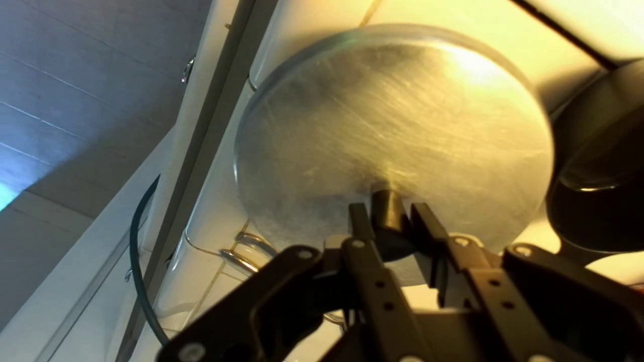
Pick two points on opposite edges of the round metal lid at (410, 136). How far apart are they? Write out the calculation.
Actual span ≈ 13.8 cm
Opposite edges: (237, 134), (551, 139)
Span in pixels = √((551 − 237)² + (139 − 134)²) = 314 px
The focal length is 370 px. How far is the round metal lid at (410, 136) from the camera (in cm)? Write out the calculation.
Distance from the camera = focal length × actual span ÷ span in pixels = 370 × 13.8 ÷ 314 = 16.3 cm
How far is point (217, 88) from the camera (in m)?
0.28
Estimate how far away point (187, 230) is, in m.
0.30
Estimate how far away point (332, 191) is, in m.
0.18
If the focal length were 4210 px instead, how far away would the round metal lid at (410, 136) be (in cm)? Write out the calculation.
Distance from the camera = focal length × actual span ÷ span in pixels = 4210 × 13.8 ÷ 314 = 185.0 cm
